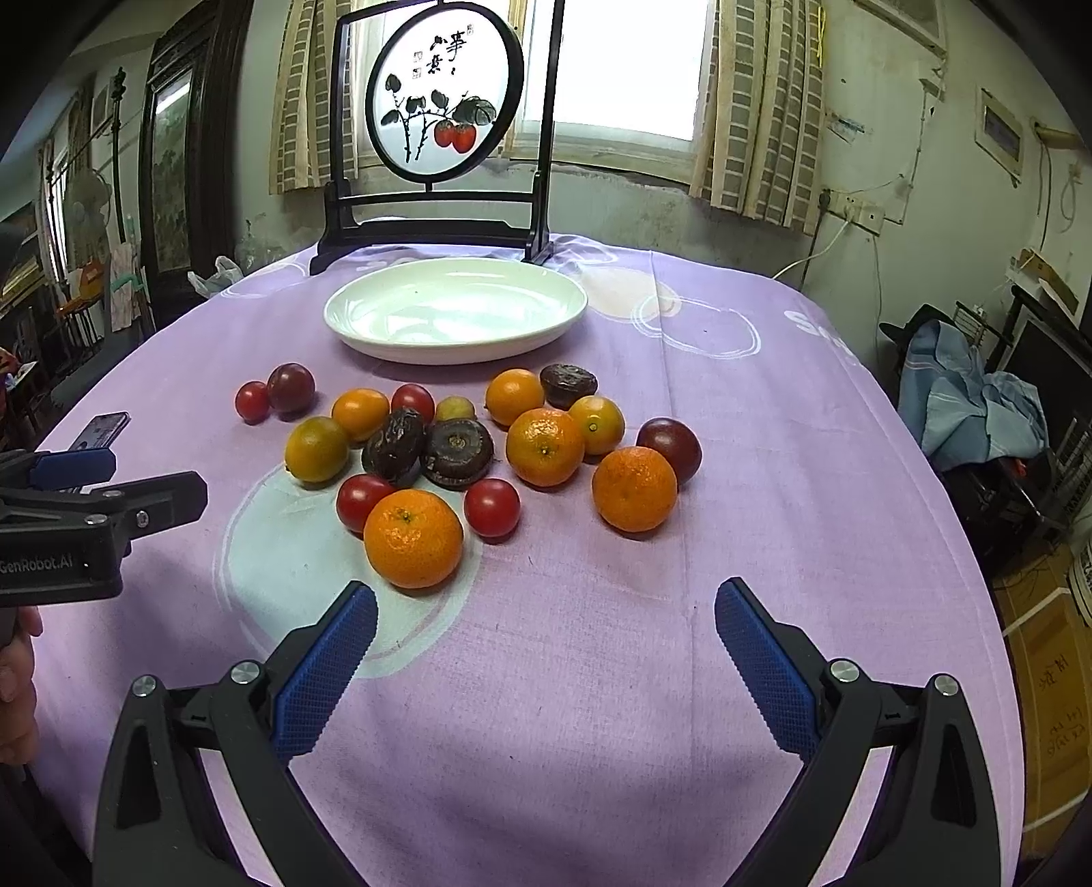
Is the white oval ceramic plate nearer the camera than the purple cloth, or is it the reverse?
The nearer one is the purple cloth.
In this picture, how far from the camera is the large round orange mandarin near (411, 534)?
0.169 m from the camera.
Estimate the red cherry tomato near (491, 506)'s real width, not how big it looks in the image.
It's about 0.028 m across.
